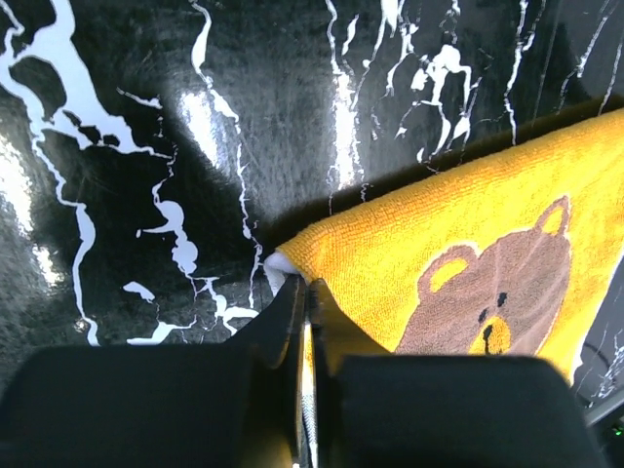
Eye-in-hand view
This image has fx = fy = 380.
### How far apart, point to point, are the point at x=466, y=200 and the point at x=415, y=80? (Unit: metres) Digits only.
0.055

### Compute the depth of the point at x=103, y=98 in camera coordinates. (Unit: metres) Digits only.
0.103

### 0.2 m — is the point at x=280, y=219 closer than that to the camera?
Yes.

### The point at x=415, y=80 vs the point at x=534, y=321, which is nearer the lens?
point at x=415, y=80

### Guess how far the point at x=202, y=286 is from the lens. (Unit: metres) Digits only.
0.141

